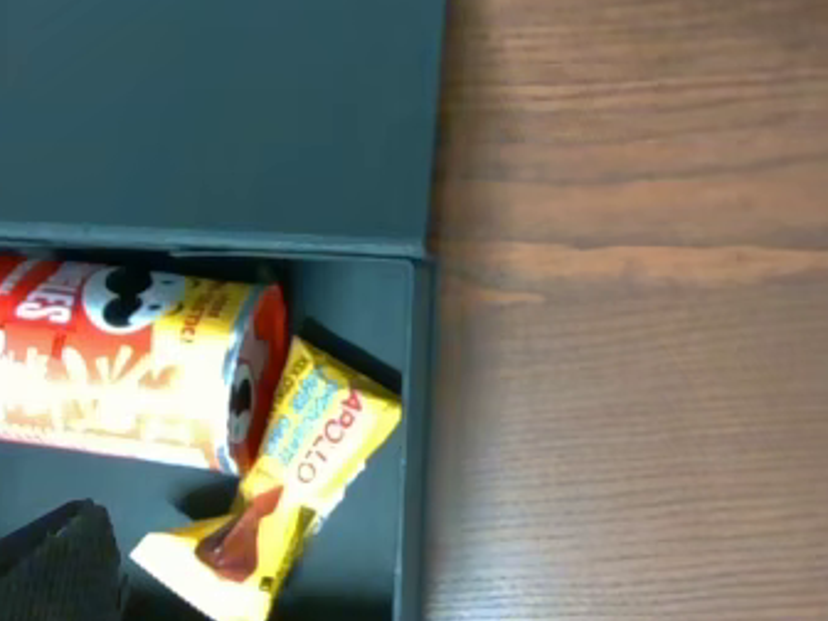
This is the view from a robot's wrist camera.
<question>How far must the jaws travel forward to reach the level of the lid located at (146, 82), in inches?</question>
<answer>8.0 in</answer>
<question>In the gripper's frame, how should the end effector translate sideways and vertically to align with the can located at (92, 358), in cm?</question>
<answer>left by 13.1 cm, down by 6.3 cm</answer>
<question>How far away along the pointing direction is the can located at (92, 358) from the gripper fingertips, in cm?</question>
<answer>15.1 cm</answer>
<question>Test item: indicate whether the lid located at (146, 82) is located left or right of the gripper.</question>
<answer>left</answer>
